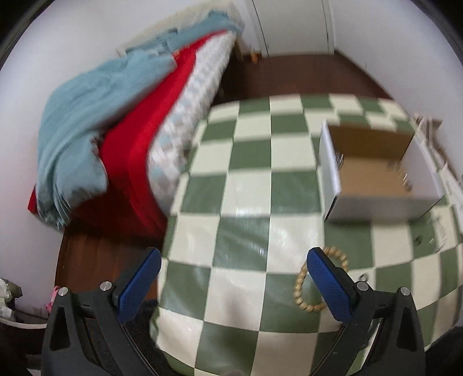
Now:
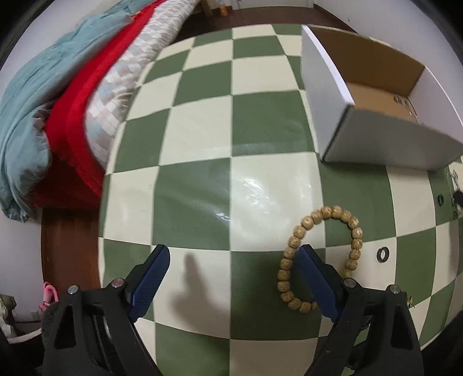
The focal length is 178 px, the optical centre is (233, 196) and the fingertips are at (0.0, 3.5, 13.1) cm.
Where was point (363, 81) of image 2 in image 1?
[364, 155]
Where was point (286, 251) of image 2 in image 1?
[300, 273]
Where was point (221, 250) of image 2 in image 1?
[260, 272]
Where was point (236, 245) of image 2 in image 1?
[270, 269]
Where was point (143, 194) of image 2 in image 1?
[207, 232]
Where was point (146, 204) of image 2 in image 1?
[209, 239]
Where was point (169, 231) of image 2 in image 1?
[226, 259]
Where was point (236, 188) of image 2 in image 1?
[272, 235]
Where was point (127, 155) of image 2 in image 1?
[192, 202]
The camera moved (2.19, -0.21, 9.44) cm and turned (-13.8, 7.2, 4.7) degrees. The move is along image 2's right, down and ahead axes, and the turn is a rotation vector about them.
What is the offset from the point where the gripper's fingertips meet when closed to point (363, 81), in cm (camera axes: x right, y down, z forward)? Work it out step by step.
In image 1: (364, 155)
Lens distortion: too large to triangulate
Depth ~ 14.1 cm
Right of the camera ~ 16.3 cm
Down from the camera ~ -14.4 cm
Offset = (right, down, depth) - fingertips = (16.3, -14.4, 14.1) - (0.0, 3.5, 13.1) = (16.3, -17.9, 1.0) cm
Would closing now pinch that exact spot? no
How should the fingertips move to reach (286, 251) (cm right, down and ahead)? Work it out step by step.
In image 1: (300, 273)
Lens distortion: too large to triangulate
Depth ~ 12.4 cm
Right of the camera ~ 4.0 cm
Down from the camera ~ 4.1 cm
Offset = (right, down, depth) - fingertips = (4.0, 4.1, 12.4) - (0.0, 3.5, 13.1) = (4.0, 0.6, -0.7) cm
Would closing now pinch that exact spot? maybe
